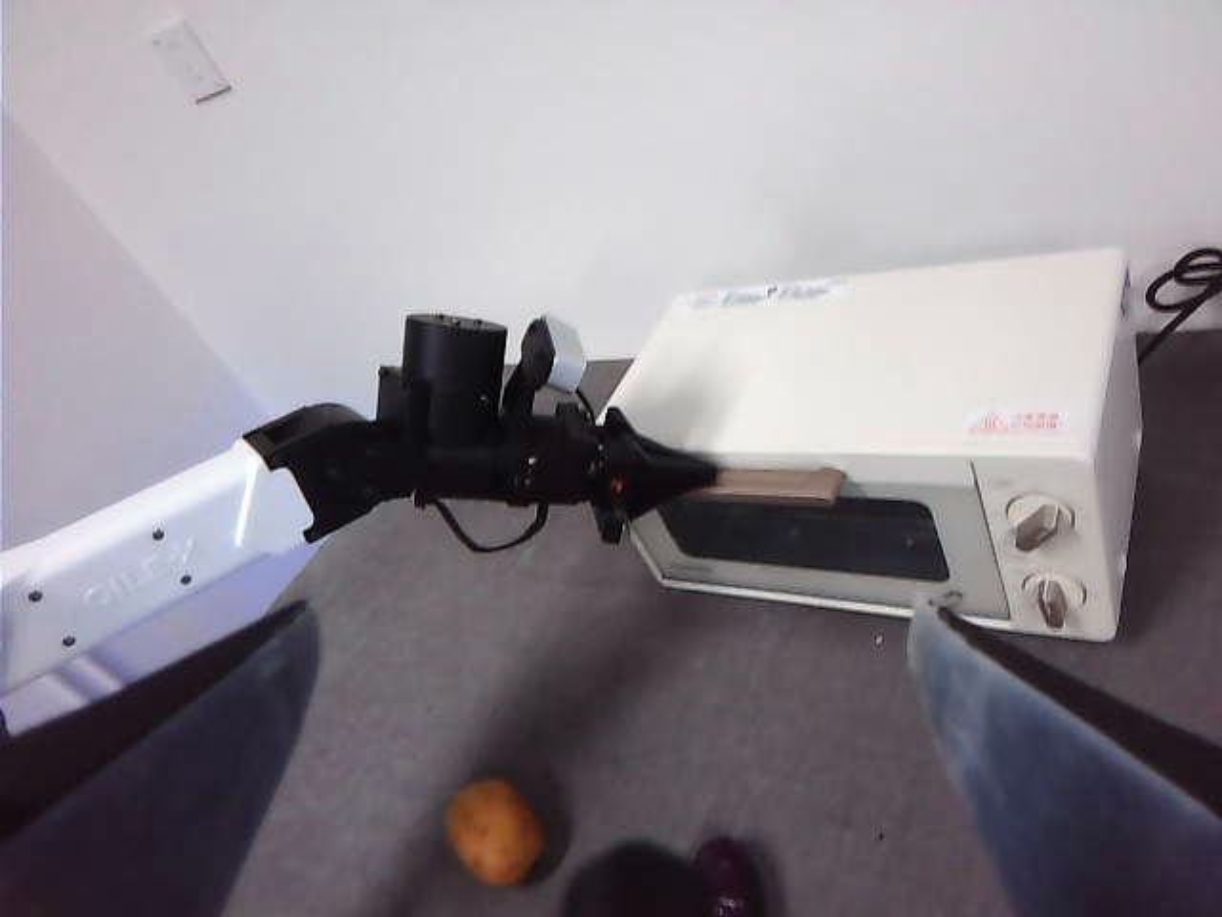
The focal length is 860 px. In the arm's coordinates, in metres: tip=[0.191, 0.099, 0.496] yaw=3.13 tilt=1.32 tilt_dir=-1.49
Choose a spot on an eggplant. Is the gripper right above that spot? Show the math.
Eggplant: pixel (726, 877)
Going straight down, the gripper lands: below the picture
Gap right in the picture ~ 0.013 m
Gap up in the picture ~ -0.039 m, after correcting for the viewing angle (in raw pixels, the point is above the landing spot)
Picture right, in the arm's axes = (cos(yaw), sin(yaw)) = (cos(3.13), sin(3.13)) = (-1.000, 0.012)
Picture up, in the arm's axes = (-sin(yaw), cos(yaw)) = (-0.012, -1.000)
Move = gap right * picture right + gap up * picture up = 0.013 * (-1.000, 0.012) + (-0.039) * (-0.012, -1.000) = (-0.013, 0.039) m
New position = tip + move = (0.191, 0.099) + (-0.013, 0.039) = (0.178, 0.138) m
Distance to move = sqrt((-0.013)**2 + 0.039**2) = 0.041 m
Lined up (within 0.02 m)? 0.041 >= 0.02, so no
